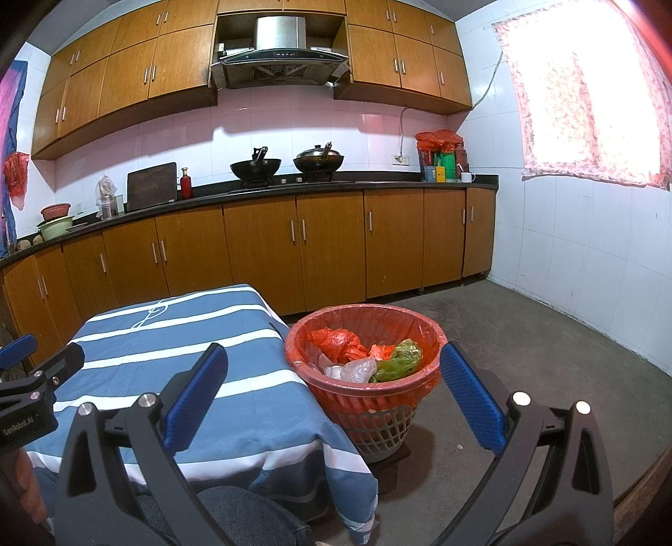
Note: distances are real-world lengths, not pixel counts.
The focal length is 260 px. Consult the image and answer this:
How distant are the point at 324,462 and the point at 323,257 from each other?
3.910 ft

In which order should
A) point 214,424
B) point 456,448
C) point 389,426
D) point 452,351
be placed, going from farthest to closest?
1. point 456,448
2. point 389,426
3. point 214,424
4. point 452,351

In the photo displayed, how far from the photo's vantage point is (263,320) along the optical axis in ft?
1.639

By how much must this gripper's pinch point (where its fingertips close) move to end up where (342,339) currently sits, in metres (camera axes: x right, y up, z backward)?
(0.013, -0.081, -0.323)

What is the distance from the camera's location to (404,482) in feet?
1.706

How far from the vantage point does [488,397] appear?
6.9cm

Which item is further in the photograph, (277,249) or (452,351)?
(277,249)

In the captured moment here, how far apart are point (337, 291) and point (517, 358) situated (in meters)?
1.050

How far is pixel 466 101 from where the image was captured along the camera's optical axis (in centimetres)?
158.0

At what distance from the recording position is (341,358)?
17.44 inches

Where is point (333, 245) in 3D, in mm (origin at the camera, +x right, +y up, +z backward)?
(-6, 153, -1405)

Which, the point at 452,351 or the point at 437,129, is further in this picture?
the point at 437,129

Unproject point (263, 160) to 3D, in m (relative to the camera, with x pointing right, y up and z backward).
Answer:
(-0.389, 0.619, -1.272)

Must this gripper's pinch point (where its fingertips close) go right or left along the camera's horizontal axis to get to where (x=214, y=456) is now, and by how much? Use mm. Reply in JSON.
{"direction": "left", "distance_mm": 134}

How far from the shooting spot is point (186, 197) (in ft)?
4.904

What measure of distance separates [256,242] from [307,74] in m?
1.248

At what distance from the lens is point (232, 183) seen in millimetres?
1625

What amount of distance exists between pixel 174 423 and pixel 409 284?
1.663 metres

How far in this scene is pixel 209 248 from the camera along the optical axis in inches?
47.38

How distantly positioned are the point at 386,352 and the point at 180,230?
1159 mm

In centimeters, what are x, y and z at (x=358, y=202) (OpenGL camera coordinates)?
(13.0, 39.3, -137.4)

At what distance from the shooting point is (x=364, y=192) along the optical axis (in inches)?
53.71

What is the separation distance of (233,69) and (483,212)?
1.978m

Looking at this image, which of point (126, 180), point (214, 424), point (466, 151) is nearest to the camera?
point (214, 424)

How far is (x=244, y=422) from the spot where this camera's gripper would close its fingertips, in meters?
0.221

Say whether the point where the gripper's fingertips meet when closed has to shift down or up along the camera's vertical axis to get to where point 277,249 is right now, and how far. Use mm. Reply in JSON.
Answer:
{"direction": "up", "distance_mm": 165}

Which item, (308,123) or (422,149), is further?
(422,149)
